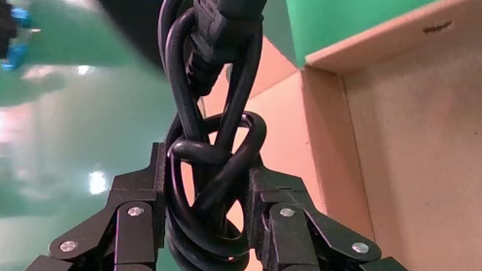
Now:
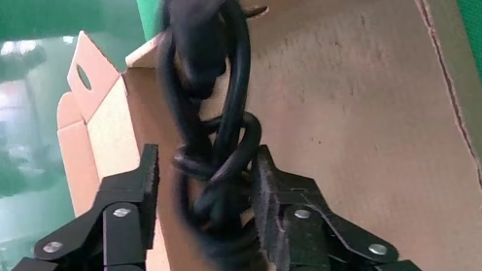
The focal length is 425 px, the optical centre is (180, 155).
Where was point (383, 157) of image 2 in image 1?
out of view
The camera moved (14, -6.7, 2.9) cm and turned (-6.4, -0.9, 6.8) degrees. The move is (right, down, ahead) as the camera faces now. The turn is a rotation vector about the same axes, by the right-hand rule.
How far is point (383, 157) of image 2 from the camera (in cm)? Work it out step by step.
In image 1: out of view, so can't triangulate
Estimated depth: about 20.5 cm
